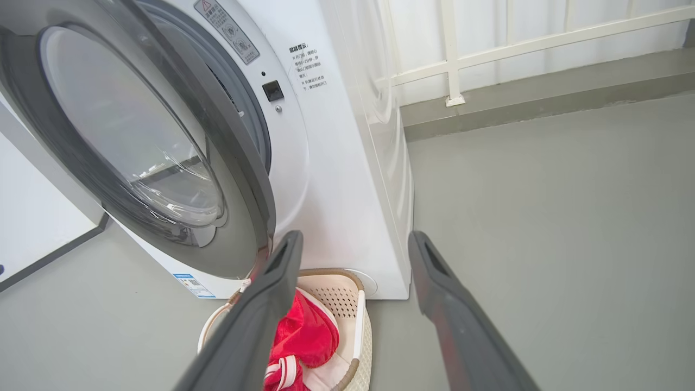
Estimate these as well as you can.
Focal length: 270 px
Q: Which is nearest the camera out of the spot at <528, 290> and the spot at <330, 175>?
A: The spot at <330, 175>
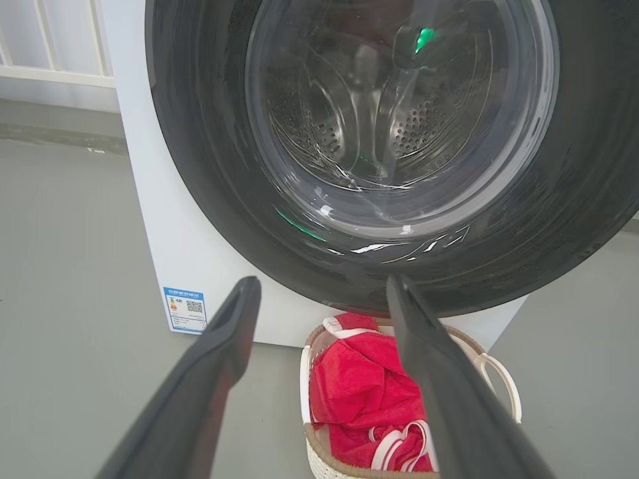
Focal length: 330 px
Q: Which is nearest the camera out of the spot at <90, 255> and the spot at <9, 340>?
A: The spot at <9, 340>
